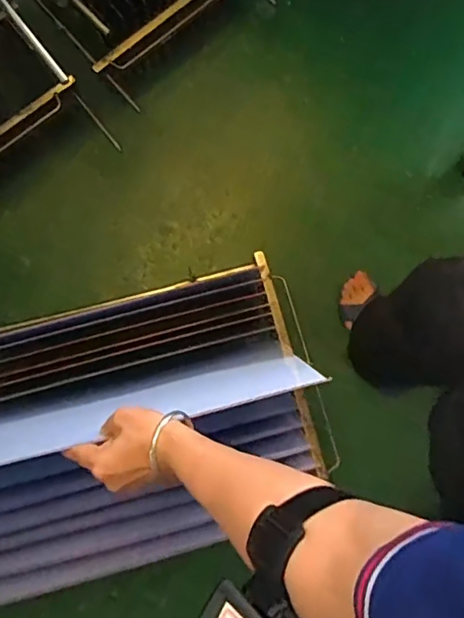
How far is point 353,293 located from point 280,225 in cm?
27.4

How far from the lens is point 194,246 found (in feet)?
4.126

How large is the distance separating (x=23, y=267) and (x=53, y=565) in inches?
29.13

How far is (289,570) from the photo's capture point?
356 mm

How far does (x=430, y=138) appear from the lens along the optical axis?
1309 mm

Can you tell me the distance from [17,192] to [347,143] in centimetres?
87.7

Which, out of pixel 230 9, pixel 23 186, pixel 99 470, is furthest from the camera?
pixel 23 186

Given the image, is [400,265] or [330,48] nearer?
[330,48]

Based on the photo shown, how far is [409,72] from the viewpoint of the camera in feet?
3.960

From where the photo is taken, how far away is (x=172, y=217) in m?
1.252

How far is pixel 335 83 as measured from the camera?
1.260 metres

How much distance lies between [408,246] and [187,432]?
1.017 metres

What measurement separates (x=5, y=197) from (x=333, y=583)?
118.3cm

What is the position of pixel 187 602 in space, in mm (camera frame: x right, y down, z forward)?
(-121, 730, 1552)

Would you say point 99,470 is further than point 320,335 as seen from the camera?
No

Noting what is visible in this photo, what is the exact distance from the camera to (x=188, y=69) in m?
1.184

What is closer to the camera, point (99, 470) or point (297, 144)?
point (99, 470)

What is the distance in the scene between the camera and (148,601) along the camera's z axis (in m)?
1.521

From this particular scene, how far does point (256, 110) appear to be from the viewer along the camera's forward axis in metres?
1.276

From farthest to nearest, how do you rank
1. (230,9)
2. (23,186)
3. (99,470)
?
(23,186), (230,9), (99,470)

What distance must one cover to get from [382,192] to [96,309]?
81.0 cm

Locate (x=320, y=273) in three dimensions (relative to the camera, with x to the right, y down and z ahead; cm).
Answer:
(22.4, -10.5, 131.7)

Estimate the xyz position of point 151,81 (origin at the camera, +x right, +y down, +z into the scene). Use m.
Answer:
(-0.198, -0.566, 1.167)
